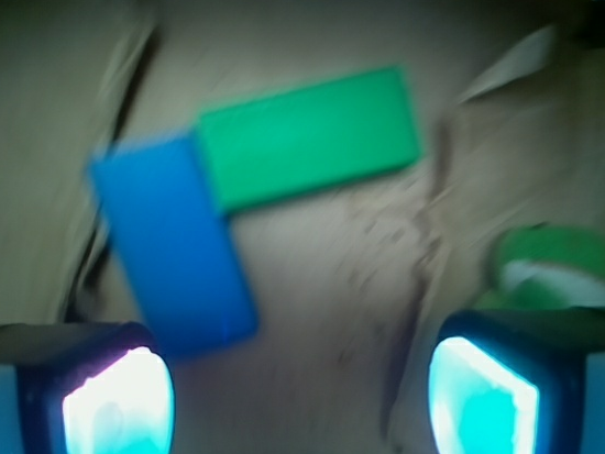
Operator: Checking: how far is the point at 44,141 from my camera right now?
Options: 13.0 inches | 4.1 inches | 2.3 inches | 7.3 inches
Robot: 4.1 inches
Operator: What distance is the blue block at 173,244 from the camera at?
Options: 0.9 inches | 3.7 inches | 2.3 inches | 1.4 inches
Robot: 3.7 inches
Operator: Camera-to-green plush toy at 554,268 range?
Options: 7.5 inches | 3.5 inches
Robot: 3.5 inches
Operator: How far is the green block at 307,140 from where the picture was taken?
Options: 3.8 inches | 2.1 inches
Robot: 3.8 inches
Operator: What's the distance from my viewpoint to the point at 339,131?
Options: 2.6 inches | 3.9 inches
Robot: 3.9 inches
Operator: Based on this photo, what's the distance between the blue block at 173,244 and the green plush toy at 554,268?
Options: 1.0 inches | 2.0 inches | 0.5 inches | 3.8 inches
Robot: 3.8 inches
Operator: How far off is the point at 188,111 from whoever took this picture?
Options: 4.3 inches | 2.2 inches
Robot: 4.3 inches
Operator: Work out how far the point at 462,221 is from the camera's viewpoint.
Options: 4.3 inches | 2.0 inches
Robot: 4.3 inches
